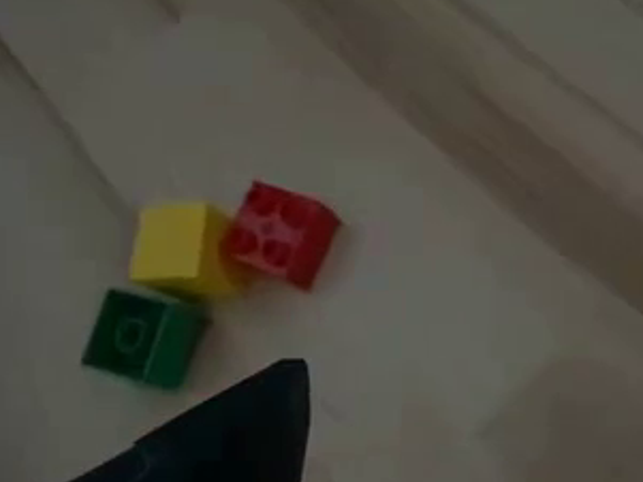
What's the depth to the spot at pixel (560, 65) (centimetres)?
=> 25.6 cm
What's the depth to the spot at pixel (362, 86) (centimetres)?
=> 29.3 cm
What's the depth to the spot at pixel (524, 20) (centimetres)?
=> 27.0 cm
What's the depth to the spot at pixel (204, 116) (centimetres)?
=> 32.4 cm
